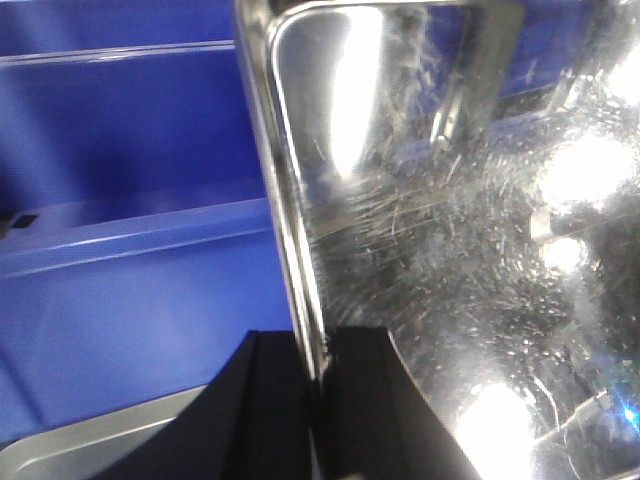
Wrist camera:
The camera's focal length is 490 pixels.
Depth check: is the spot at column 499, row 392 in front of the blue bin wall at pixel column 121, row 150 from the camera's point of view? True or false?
true
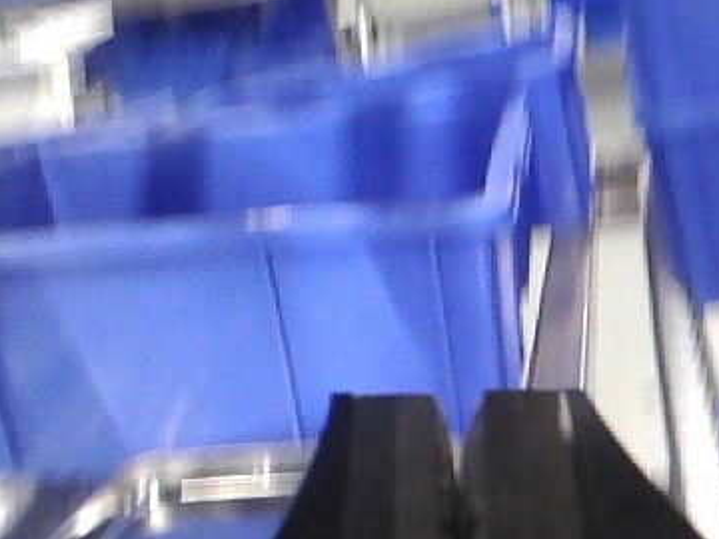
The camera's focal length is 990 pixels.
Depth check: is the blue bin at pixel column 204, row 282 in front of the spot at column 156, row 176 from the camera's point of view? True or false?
true
